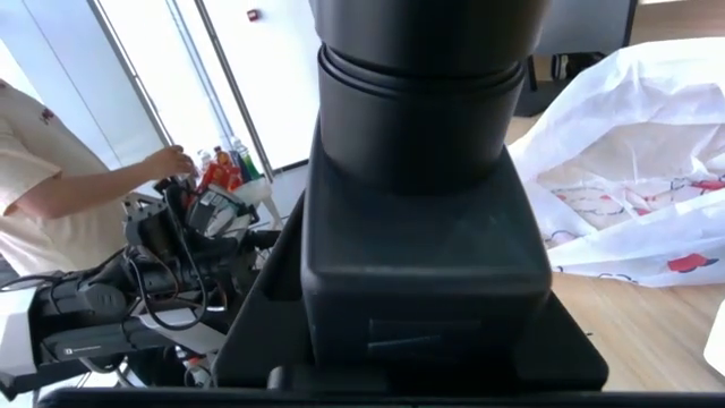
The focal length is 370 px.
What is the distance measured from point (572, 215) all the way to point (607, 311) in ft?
0.458

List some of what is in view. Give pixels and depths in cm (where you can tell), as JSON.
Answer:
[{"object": "bag", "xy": [647, 170], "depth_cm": 44.3}, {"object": "bottle", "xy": [244, 156]}]

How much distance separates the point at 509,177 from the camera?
0.070 m

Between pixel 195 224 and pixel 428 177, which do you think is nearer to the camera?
pixel 428 177

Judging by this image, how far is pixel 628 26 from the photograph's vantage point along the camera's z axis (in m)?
0.568

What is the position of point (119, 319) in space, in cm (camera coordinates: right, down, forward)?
(-34.7, 16.6, 52.4)

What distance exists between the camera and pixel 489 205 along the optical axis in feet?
0.212

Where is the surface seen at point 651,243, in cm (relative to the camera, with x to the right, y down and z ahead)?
(23.9, 3.2, 29.6)

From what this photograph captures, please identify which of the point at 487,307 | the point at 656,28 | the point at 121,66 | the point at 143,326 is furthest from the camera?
the point at 121,66

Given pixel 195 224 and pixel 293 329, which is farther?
pixel 195 224

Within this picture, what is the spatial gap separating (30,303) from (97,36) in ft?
9.747

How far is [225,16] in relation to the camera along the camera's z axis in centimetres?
289.0

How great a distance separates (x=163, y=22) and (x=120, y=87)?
2.002 feet

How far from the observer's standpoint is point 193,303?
19.67 inches

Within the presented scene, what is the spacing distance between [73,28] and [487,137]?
3405 millimetres

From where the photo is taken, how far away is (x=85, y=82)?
257.6 cm

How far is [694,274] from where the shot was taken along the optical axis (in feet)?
0.914

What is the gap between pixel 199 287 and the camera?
499 millimetres
